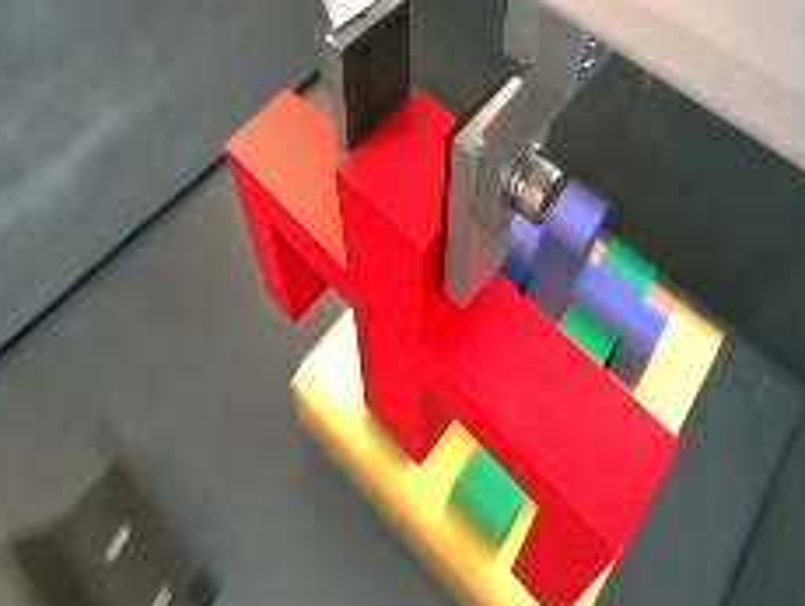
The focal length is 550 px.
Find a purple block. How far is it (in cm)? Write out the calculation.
Location: (572, 229)
Opposite edges: (542, 238), (586, 259)
Apparent size = sqrt((586 - 542)^2 + (259 - 238)^2) = 49 px
True size ≈ 3.2 cm
Distance = focal length * true size / apparent size = 550 * 3.2 / 49 = 35.9 cm
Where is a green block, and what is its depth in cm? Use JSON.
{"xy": [484, 492], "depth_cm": 33.4}
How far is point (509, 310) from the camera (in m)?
0.17
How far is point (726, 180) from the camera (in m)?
0.42
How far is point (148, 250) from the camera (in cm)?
52.1
